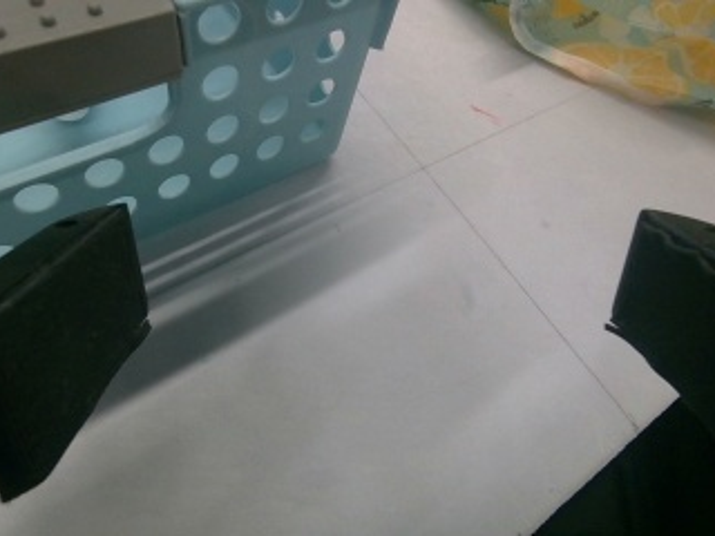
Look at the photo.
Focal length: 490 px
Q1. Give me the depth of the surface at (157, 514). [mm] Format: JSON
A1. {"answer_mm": 113}

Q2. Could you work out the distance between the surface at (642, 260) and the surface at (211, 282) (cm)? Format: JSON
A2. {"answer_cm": 11.0}

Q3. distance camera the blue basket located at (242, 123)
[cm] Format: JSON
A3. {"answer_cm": 12.3}

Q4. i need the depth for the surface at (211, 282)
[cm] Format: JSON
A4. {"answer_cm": 14.2}

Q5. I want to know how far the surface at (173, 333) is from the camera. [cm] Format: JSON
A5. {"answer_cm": 13.3}

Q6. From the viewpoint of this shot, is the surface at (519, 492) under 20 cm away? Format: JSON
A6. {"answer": true}

